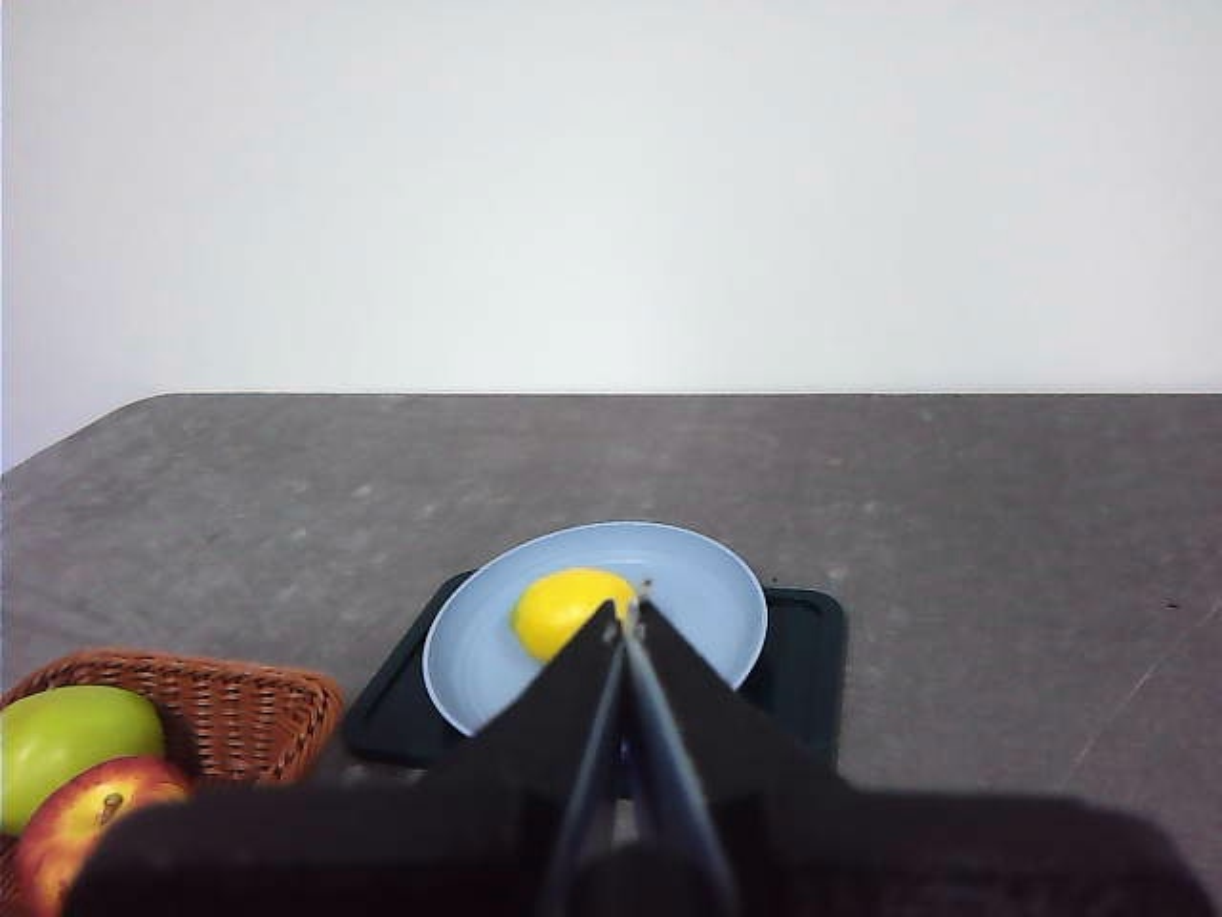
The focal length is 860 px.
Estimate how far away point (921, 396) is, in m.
0.759
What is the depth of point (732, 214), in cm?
74.0
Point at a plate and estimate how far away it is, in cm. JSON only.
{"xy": [478, 663], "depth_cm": 50.4}
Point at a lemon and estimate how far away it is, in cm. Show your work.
Pixel: (562, 600)
Edge pixels: (518, 633), (617, 577)
Span in the image = sqrt((617 - 518)**2 + (633 - 577)**2) = 114 px
Physical span ~ 6.3 cm
Depth = focal length * physical span / span in the image = 860 * 6.3 / 114 = 47.5 cm
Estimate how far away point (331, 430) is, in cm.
86.1
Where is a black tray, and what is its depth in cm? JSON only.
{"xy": [392, 725], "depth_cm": 48.0}
